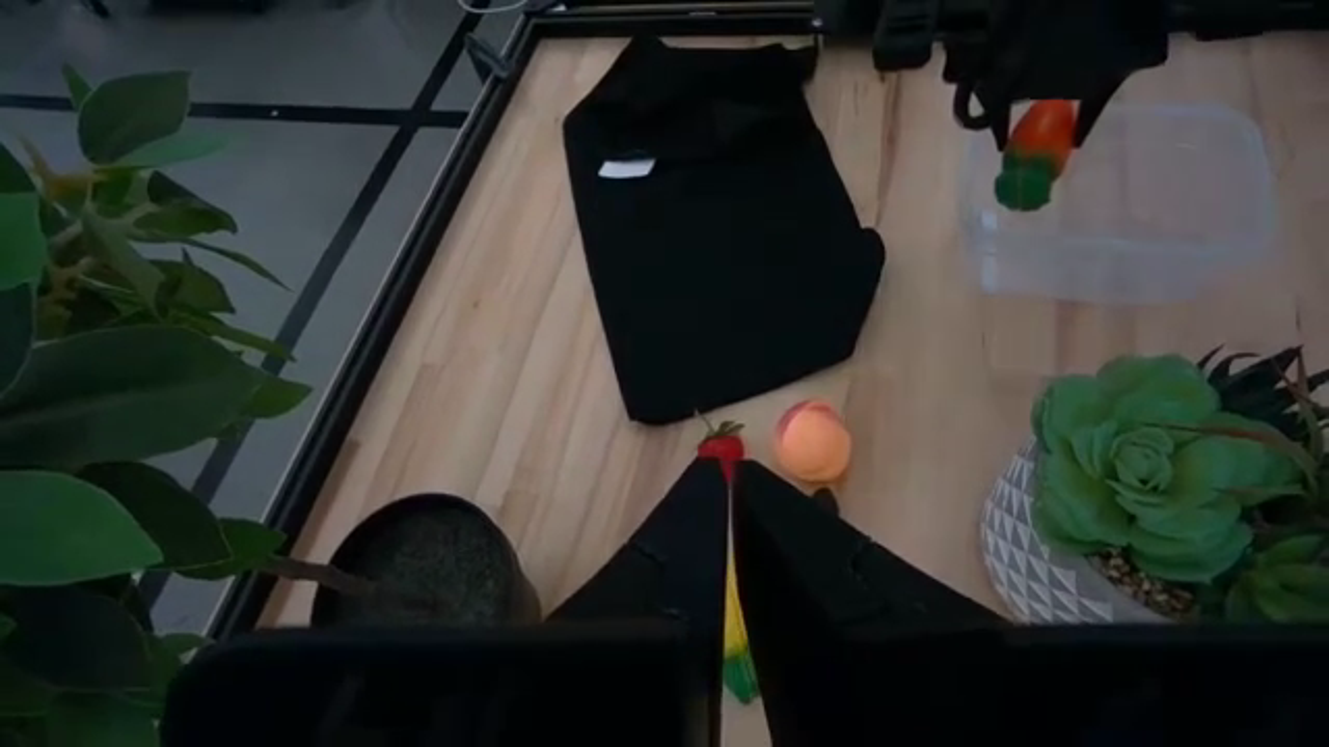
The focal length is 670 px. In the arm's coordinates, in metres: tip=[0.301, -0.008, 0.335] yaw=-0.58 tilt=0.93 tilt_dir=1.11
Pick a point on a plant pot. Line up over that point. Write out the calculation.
Plant pot: at (426, 548)
Where the gripper would land: (779, 725)
Offset right in the image ≈ -0.198 m
Offset up in the image ≈ 0.088 m
Image right, in the arm's axes = (cos(yaw), sin(yaw)) = (cos(-0.58), sin(-0.58)) = (0.836, -0.548)
Image up, in the arm's axes = (-sin(yaw), cos(yaw)) = (0.548, 0.836)
Move = offset right × image right + offset up × image up = -0.198 × (0.836, -0.548) + 0.088 × (0.548, 0.836) = (-0.117, 0.182) m
Target = tip + move = (0.301, -0.008) + (-0.117, 0.182) = (0.184, 0.174) m
Distance to move = √((-0.117)² + 0.182²) = 0.216 m
Lined up to begin with (within 0.02 m)? 0.216 ≥ 0.02, so no
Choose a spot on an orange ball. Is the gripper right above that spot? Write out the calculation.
Orange ball: at (815, 445)
Where the gripper would land: (779, 725)
Offset right in the image ≈ 0.037 m
Offset up in the image ≈ 0.153 m
Image right, in the arm's axes = (cos(yaw), sin(yaw)) = (cos(-0.58), sin(-0.58)) = (0.836, -0.548)
Image up, in the arm's axes = (-sin(yaw), cos(yaw)) = (0.548, 0.836)
Move = offset right × image right + offset up × image up = 0.037 × (0.836, -0.548) + 0.153 × (0.548, 0.836) = (0.115, 0.108) m
Target = tip + move = (0.301, -0.008) + (0.115, 0.108) = (0.416, 0.100) m
Distance to move = √(0.115² + 0.108²) = 0.158 m
Lined up (within 0.02 m)? 0.158 ≥ 0.02, so no
